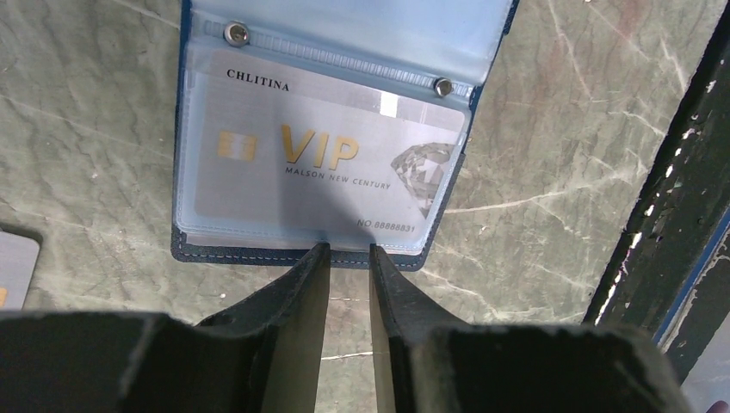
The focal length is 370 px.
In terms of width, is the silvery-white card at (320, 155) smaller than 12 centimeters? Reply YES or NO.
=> YES
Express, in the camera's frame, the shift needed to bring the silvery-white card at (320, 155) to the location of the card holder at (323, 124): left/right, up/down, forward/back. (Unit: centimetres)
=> 0.1 centimeters to the right, 0.9 centimeters up, 0.5 centimeters back
